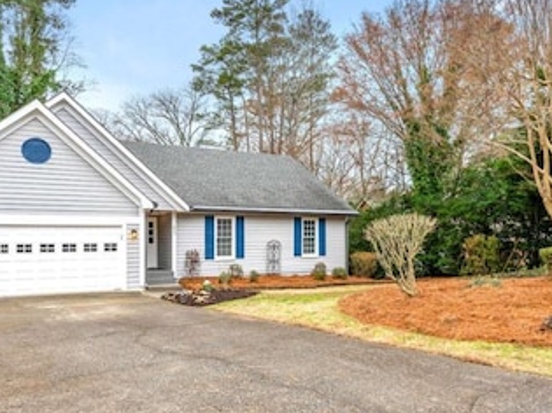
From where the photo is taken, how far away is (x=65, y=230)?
12989 mm

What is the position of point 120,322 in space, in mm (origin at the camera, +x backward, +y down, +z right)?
(-8529, 2069, -2734)

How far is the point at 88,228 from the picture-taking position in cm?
1326

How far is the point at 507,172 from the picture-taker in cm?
1611

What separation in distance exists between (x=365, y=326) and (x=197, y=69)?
68.4ft

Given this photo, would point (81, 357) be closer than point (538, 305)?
Yes

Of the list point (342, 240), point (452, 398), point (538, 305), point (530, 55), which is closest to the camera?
point (452, 398)

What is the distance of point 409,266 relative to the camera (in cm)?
931

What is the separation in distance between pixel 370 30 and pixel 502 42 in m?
7.76

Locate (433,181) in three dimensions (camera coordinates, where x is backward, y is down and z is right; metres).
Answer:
(-17.69, -0.89, 5.78)

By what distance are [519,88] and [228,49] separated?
1583cm

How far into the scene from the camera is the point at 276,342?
270 inches

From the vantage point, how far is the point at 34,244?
41.3 feet

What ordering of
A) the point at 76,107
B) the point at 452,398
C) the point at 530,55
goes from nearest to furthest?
the point at 452,398, the point at 530,55, the point at 76,107

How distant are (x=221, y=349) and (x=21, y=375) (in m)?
2.35

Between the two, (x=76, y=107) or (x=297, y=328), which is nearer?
(x=297, y=328)

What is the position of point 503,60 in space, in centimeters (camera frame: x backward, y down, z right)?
(-1239, -367, 578)

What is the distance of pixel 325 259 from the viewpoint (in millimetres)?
17962

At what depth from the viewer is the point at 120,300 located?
11677 millimetres

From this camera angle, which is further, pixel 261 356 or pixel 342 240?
pixel 342 240

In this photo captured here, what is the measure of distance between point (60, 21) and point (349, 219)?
17.0m

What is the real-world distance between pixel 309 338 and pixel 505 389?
3055mm

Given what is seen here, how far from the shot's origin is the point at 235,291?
41.8ft
